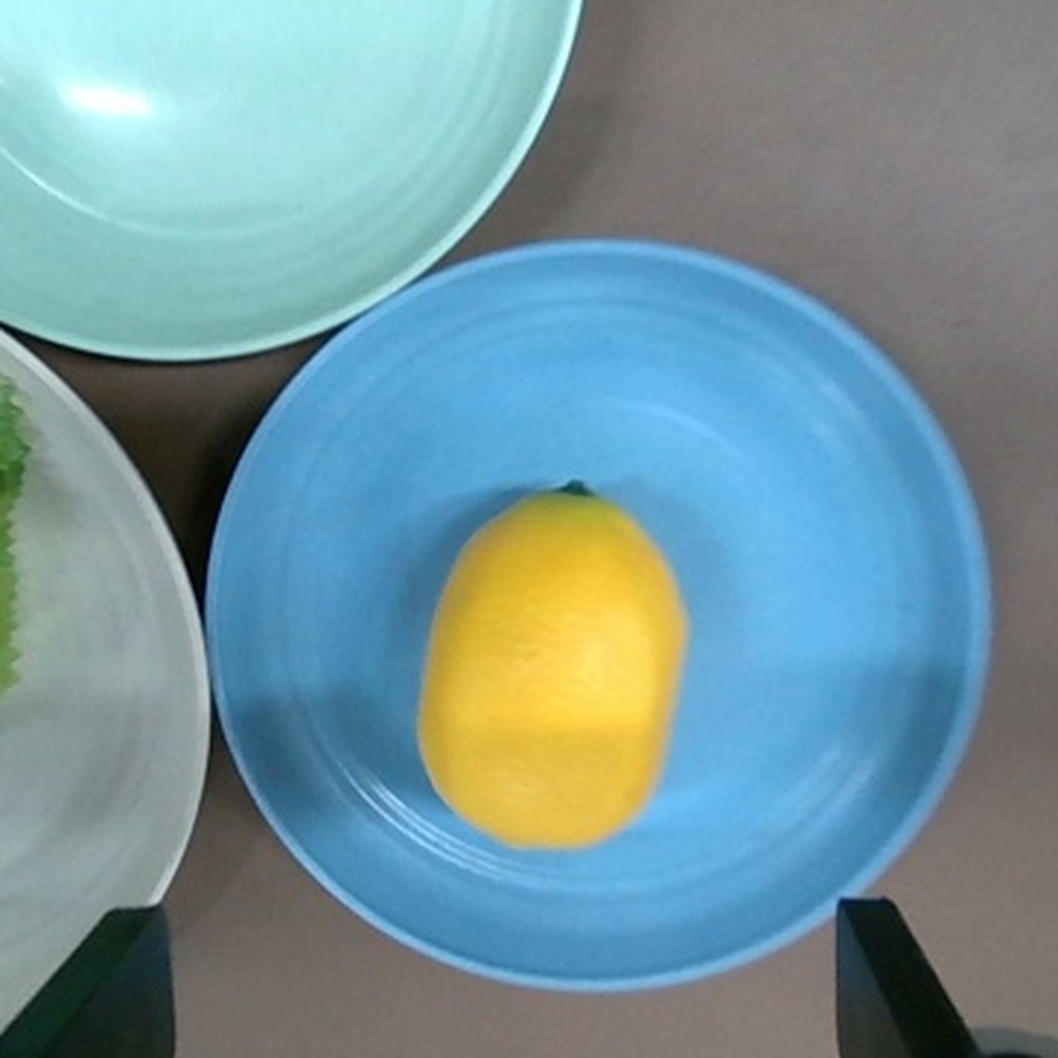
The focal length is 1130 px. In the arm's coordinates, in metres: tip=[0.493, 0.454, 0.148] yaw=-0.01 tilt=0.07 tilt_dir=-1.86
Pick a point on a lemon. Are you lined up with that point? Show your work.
Lemon: pixel (561, 622)
Where the gripper would land: (533, 708)
Error right in the picture ≈ 0.006 m
Error up in the picture ≈ 0.019 m
Picture right, in the arm's axes = (cos(yaw), sin(yaw)) = (cos(-0.01), sin(-0.01)) = (1.000, -0.010)
Picture up, in the arm's axes = (-sin(yaw), cos(yaw)) = (0.010, 1.000)
Move = error right · picture right + error up · picture up = 0.006 · (1.000, -0.010) + 0.019 · (0.010, 1.000) = (0.006, 0.019) m
Target = tip + move = (0.493, 0.454) + (0.006, 0.019) = (0.499, 0.473) m
Length of the move = √(0.006² + 0.019²) = 0.01992 m
Lined up (within 0.02 m)? 0.01992 < 0.02, so yes
